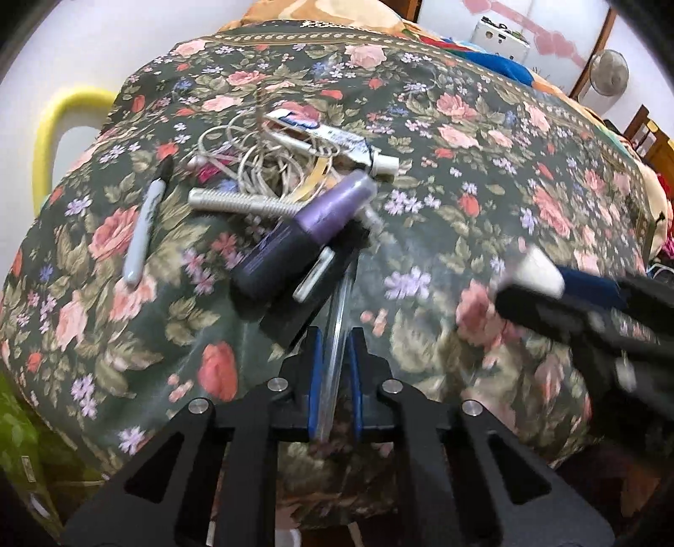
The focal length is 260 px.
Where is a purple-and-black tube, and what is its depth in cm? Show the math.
Location: (308, 232)
Opposite edges: (287, 219), (320, 251)
Span in the image = sqrt((320 - 287)^2 + (251 - 219)^2) = 46 px
Actual span: about 2.3 cm
Distance from the camera = focal length * actual span / span in the image = 260 * 2.3 / 46 = 13.0 cm
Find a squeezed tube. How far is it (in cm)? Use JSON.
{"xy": [337, 141], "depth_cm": 16.7}
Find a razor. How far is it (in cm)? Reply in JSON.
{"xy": [249, 204], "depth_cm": 12.6}
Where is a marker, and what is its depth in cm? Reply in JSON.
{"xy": [145, 227], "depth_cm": 11.1}
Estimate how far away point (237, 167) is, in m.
0.140
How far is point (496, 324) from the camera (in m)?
0.136
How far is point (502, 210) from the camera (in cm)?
17.9
